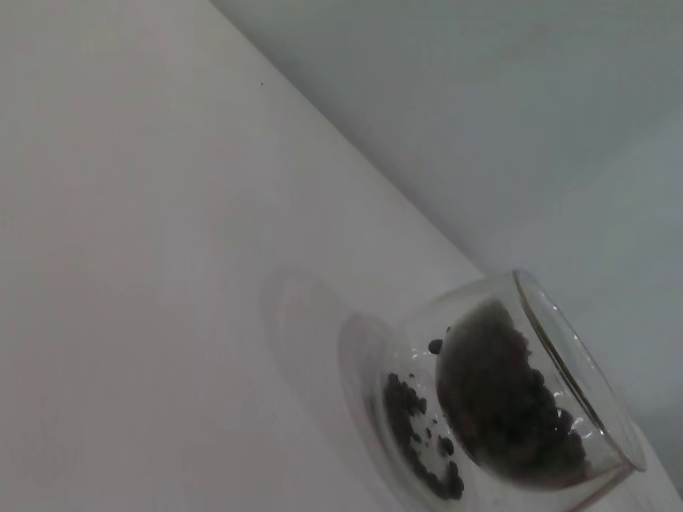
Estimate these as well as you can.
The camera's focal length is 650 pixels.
Estimate how far from the lens the spot at (x=155, y=476) is.
[A] 7 cm [B] 16 cm
B
The spot at (x=415, y=129) and the spot at (x=485, y=355): which one is nearer to the camera?
[A] the spot at (x=485, y=355) [B] the spot at (x=415, y=129)
A
Note to self: check how much farther the spot at (x=216, y=223) is from the camera than the spot at (x=27, y=299).
[A] 9 cm [B] 5 cm
A
What's the z-distance of the spot at (x=399, y=397) from the camera?
[A] 28 cm [B] 16 cm
A
